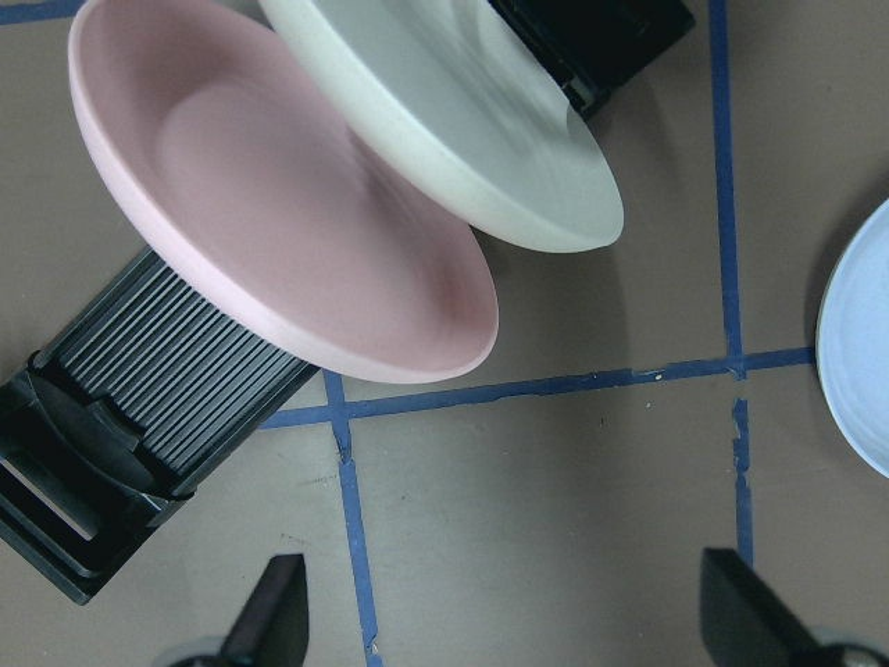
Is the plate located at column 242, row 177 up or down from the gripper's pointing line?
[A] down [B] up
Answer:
B
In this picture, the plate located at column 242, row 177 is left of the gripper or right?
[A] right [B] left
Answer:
B
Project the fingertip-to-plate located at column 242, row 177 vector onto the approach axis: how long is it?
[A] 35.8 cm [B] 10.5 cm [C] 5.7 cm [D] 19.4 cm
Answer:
B
